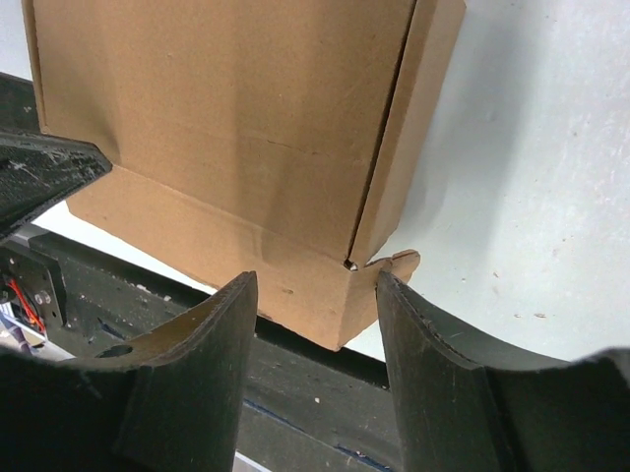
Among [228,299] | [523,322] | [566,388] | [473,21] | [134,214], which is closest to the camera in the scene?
[566,388]

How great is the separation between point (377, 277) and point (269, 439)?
0.637 ft

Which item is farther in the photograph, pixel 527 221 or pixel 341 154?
pixel 527 221

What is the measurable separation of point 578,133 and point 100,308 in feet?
1.163

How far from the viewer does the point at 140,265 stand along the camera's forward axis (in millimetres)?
290

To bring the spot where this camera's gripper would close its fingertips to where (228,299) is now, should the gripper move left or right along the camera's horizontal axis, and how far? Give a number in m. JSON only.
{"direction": "left", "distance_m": 0.024}

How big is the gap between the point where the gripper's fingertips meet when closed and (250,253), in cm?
2.9

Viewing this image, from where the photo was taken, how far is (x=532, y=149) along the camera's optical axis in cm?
14.5

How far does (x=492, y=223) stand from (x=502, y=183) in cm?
1.7

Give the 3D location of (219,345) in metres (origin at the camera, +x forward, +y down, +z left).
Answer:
(0.092, 0.027, 0.023)

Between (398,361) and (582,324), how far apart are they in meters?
0.099

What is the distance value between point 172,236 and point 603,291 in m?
0.183

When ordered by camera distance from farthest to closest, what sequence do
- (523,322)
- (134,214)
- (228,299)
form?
(134,214) → (523,322) → (228,299)

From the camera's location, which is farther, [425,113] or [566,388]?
[425,113]

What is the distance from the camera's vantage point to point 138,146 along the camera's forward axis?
17.0 centimetres

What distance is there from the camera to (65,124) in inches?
7.44

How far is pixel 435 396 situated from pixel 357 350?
15.0 centimetres

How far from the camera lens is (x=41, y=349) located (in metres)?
0.432

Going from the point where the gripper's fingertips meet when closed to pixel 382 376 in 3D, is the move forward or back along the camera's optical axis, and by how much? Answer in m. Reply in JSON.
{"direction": "forward", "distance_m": 0.067}

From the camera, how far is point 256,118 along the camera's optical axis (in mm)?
137

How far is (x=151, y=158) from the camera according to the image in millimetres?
169

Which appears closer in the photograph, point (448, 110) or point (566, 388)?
point (566, 388)

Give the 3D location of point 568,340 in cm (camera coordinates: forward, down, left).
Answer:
(16.2, 4.6, -10.7)

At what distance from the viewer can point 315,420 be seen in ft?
0.818

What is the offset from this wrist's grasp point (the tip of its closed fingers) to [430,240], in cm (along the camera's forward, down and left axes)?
(2.7, -1.3, -5.4)

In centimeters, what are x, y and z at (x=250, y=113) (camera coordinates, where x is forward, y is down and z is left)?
(13.7, -4.2, 2.3)

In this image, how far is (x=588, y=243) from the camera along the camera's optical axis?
0.146 m
